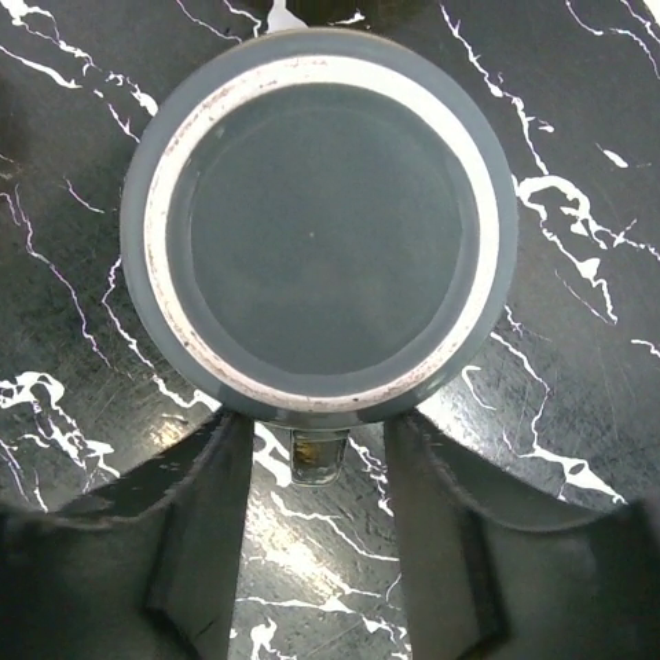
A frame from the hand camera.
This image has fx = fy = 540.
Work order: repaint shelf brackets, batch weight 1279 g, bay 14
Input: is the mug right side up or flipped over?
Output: It's upside down, with its base facing the camera.
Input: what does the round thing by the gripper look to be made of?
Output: It looks like glazed ceramic with an unglazed ring.
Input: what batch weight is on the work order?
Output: 1279 g
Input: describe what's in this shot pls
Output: A grey mug lies bottom-up on a black surface with white marble-style veins, with two dark gripper fingers at the near edge.
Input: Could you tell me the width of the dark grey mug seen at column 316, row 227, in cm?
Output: 8.1
